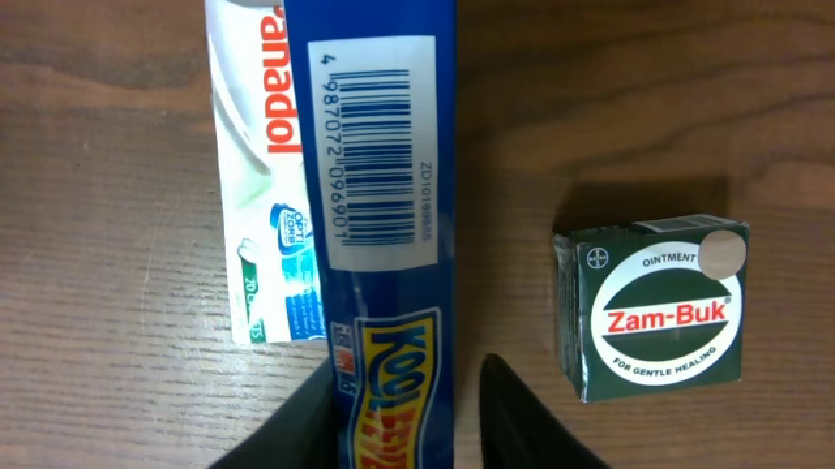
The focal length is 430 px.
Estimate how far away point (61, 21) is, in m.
0.152
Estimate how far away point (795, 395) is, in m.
0.191
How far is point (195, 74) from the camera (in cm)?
15.6
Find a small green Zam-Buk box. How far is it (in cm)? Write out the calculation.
Pixel: (650, 279)
Edges: (644, 221), (667, 389)
Size in the image = √((667 − 644)² + (389 − 221)²) = 170 px
Actual size ≈ 6.4 cm
Depth = focal length × actual size ÷ size in the image = 430 × 6.4 ÷ 170 = 16.2 cm
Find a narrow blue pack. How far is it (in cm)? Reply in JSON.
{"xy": [372, 46], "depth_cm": 6.0}
